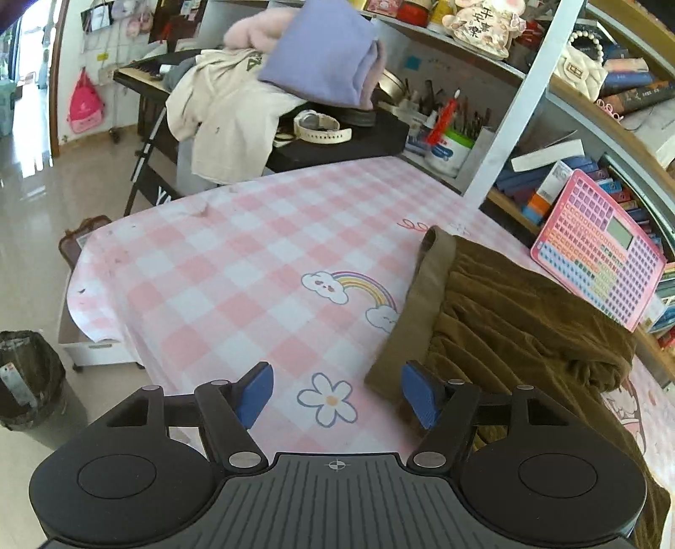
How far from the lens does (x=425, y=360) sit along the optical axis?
0.695 ft

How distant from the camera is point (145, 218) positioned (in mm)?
249

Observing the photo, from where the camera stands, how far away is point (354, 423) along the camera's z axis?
186 millimetres

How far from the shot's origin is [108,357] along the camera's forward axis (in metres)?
0.729

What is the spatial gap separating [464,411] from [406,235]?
0.322m

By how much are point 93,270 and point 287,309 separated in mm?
202

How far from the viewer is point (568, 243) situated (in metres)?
0.472

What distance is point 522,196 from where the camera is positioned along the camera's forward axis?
572 mm

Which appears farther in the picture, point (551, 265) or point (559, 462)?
point (551, 265)

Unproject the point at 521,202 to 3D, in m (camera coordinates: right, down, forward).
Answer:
(0.394, -0.191, 0.579)

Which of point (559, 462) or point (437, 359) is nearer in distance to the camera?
point (559, 462)

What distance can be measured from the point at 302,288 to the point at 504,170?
565 millimetres

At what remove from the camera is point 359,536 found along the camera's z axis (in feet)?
0.131

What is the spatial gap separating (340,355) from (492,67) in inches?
28.73

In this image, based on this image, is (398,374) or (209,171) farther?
(209,171)

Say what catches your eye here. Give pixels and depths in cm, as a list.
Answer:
- pink checked tablecloth [236, 270]: 24.4 cm

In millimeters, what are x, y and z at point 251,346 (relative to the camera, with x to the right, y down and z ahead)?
(-58, 36, 201)

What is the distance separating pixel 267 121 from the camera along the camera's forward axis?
41.6 cm
